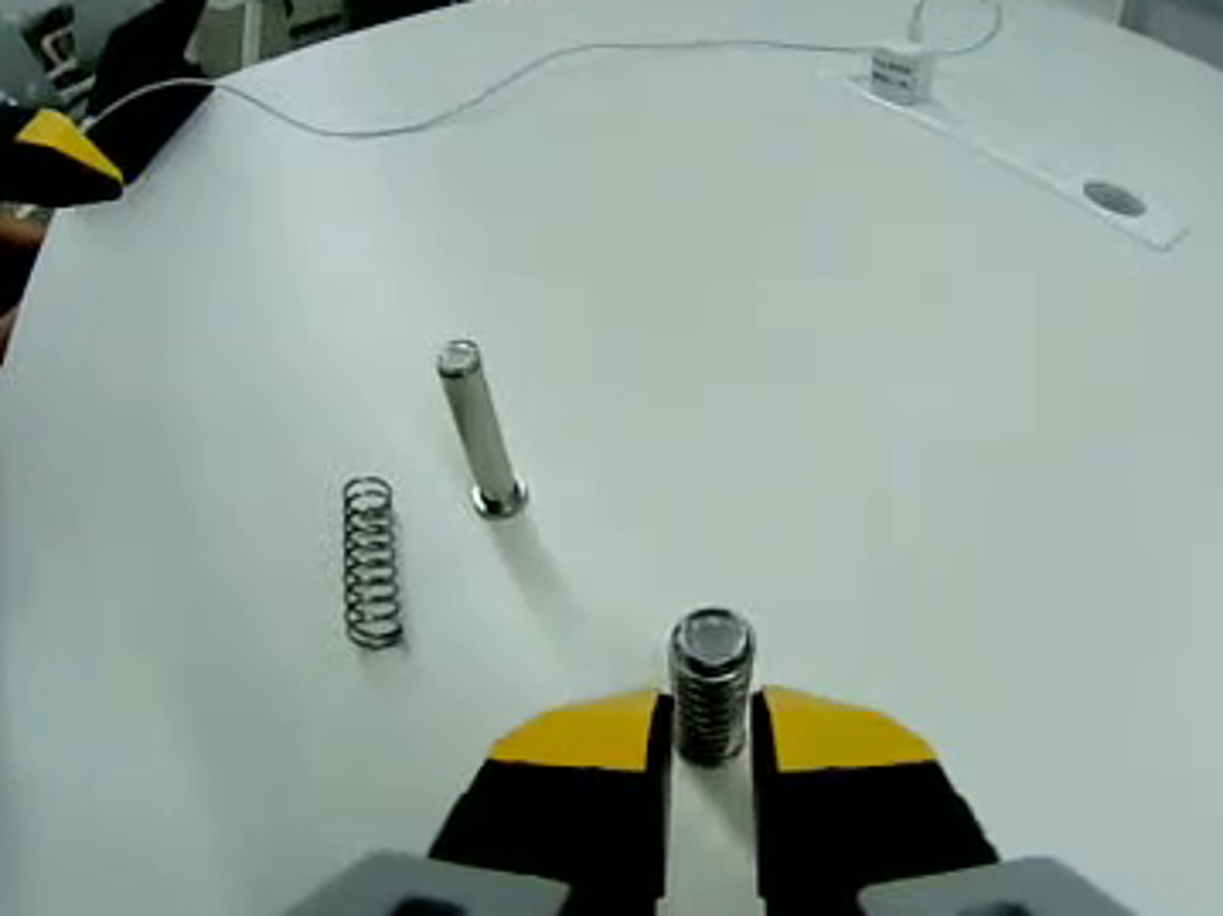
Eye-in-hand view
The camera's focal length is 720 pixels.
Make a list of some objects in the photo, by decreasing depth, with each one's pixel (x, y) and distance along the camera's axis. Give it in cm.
- white power adapter: [901, 73]; 44.3 cm
- metal pin: [499, 492]; 19.8 cm
- metal spring: [369, 543]; 18.8 cm

